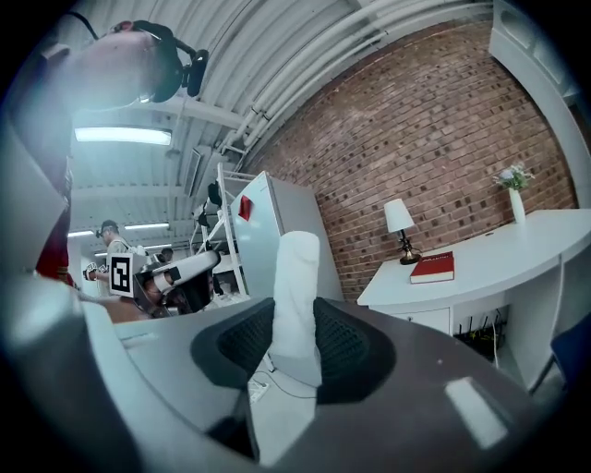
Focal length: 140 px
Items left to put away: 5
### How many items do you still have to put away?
I have 5 items left to put away.

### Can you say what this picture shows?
It shows a wide-angle view of a gripper with dark fingers around a white object, in a room with a brick wall and a white desk.

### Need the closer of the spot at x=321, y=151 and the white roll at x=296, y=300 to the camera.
white roll at x=296, y=300

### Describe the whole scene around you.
I'm in a large indoor space with a brick wall on one side and a white ceiling with exposed pipes and strip lights. Against the wall are a tall pale cabinet and a white desk with a lamp, a red book and a vase of flowers. Someone wearing a dark cap is in the background on the left, near some equipment.

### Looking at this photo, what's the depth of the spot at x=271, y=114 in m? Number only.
1.26

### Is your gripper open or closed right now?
Closed around a white object

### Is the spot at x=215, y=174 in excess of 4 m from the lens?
no

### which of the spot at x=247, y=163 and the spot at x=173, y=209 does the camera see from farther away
spot at x=173, y=209

